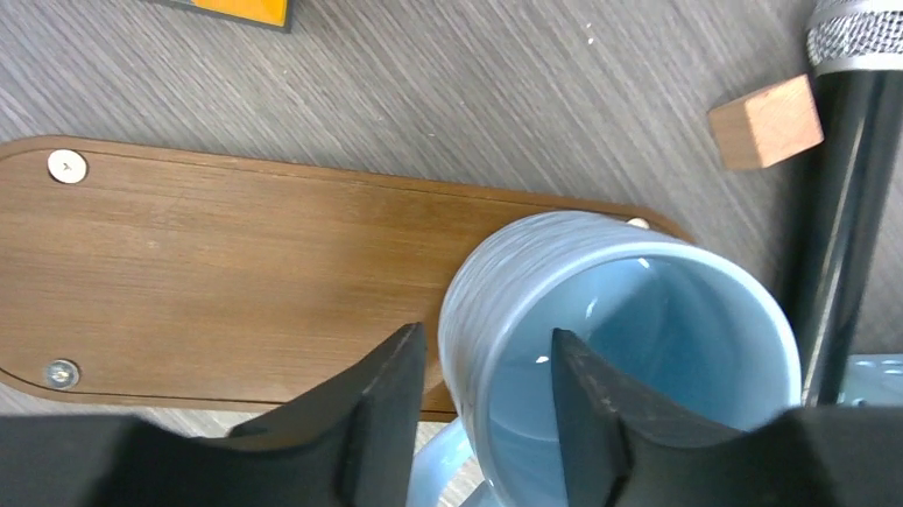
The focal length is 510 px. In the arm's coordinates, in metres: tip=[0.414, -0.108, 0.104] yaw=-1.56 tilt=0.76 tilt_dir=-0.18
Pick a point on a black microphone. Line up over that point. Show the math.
Black microphone: at (851, 199)
Spot straight below the gripper: (483, 343)
Gap right in the image ≈ 0.167 m
Gap up in the image ≈ 0.045 m
Image right, in the arm's axes = (cos(yaw), sin(yaw)) = (cos(-1.56), sin(-1.56)) = (0.011, -1.000)
Image up, in the arm's axes = (-sin(yaw), cos(yaw)) = (1.000, 0.011)
Move = gap right * image right + gap up * image up = 0.167 * (0.011, -1.000) + 0.045 * (1.000, 0.011) = (0.047, -0.167) m
Target = tip + move = (0.414, -0.108) + (0.047, -0.167) = (0.461, -0.275) m
Length of the move = sqrt(0.047^2 + (-0.167)^2) = 0.173 m
Lined up before moving (within 0.02 m)? 0.173 >= 0.02, so no
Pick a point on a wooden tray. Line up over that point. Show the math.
Wooden tray: at (210, 280)
Spot straight below the gripper: (483, 343)
Gap right in the image ≈ -0.096 m
Gap up in the image ≈ 0.012 m
Image right, in the arm's axes = (cos(yaw), sin(yaw)) = (cos(-1.56), sin(-1.56)) = (0.011, -1.000)
Image up, in the arm's axes = (-sin(yaw), cos(yaw)) = (1.000, 0.011)
Move = gap right * image right + gap up * image up = -0.096 * (0.011, -1.000) + 0.012 * (1.000, 0.011) = (0.011, 0.096) m
Target = tip + move = (0.414, -0.108) + (0.011, 0.096) = (0.425, -0.012) m
Length of the move = sqrt(0.011^2 + 0.096^2) = 0.097 m
Lined up before moving (within 0.02 m)? 0.097 >= 0.02, so no
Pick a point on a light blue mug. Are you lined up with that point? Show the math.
Light blue mug: at (653, 338)
Spot straight below the gripper: (483, 343)
Gap right in the image ≈ 0.075 m
Gap up in the image ≈ -0.011 m
Image right, in the arm's axes = (cos(yaw), sin(yaw)) = (cos(-1.56), sin(-1.56)) = (0.011, -1.000)
Image up, in the arm's axes = (-sin(yaw), cos(yaw)) = (1.000, 0.011)
Move = gap right * image right + gap up * image up = 0.075 * (0.011, -1.000) + (-0.011) * (1.000, 0.011) = (-0.010, -0.075) m
Target = tip + move = (0.414, -0.108) + (-0.010, -0.075) = (0.404, -0.183) m
Length of the move = sqrt((-0.010)^2 + (-0.075)^2) = 0.076 m
Lined up (within 0.02 m)? 0.076 >= 0.02, so no
